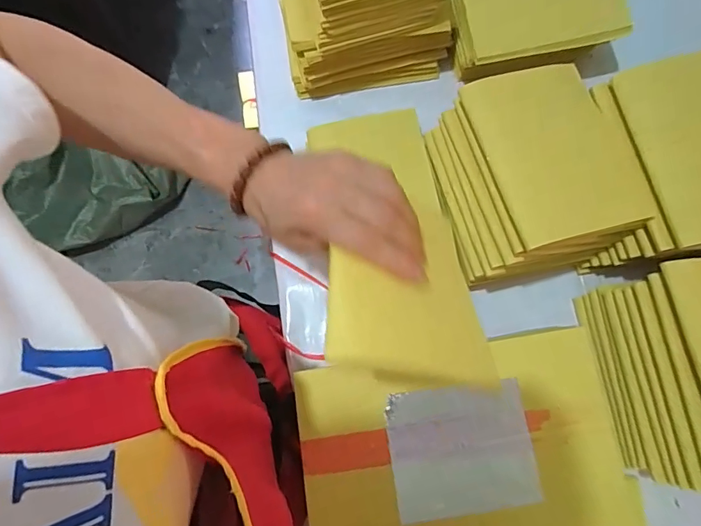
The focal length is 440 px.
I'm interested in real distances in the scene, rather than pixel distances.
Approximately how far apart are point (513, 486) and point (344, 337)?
0.627 ft

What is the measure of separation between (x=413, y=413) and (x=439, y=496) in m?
0.06

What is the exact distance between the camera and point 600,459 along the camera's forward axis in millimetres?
323

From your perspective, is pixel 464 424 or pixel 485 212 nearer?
pixel 464 424

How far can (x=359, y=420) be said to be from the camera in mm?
332

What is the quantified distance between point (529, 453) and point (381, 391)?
0.12 meters

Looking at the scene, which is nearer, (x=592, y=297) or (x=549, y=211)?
(x=549, y=211)

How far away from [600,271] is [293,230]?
1.092 ft

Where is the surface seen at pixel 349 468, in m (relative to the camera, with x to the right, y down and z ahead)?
(-0.001, 0.151, 0.323)

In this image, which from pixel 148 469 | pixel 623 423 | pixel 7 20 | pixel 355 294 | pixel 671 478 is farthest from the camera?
pixel 623 423

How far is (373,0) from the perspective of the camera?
39.0cm

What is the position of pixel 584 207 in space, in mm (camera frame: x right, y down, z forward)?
(183, -44, 341)

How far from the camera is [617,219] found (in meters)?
0.34

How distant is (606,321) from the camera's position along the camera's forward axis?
1.331ft

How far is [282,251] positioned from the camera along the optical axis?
45.6 cm

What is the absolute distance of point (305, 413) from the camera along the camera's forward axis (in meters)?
0.33

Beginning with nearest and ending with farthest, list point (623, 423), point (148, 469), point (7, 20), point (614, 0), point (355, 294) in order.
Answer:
point (148, 469) → point (355, 294) → point (7, 20) → point (623, 423) → point (614, 0)

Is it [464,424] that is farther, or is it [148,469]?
[464,424]

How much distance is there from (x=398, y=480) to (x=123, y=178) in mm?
1276

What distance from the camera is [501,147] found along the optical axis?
360 mm

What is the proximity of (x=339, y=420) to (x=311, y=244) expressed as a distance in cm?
14.1

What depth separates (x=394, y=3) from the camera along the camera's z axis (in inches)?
15.73

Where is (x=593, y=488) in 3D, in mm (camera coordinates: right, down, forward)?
(175, 162, 315)
